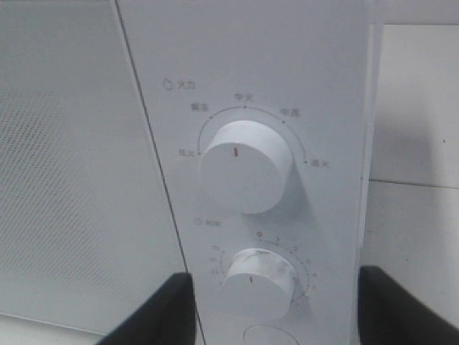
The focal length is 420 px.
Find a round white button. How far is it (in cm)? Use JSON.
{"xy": [247, 161], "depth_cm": 16.3}
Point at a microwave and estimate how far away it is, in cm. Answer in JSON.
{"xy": [190, 136], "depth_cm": 18.2}
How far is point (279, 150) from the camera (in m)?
0.165
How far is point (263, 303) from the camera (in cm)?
21.3
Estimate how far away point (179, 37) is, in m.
0.156
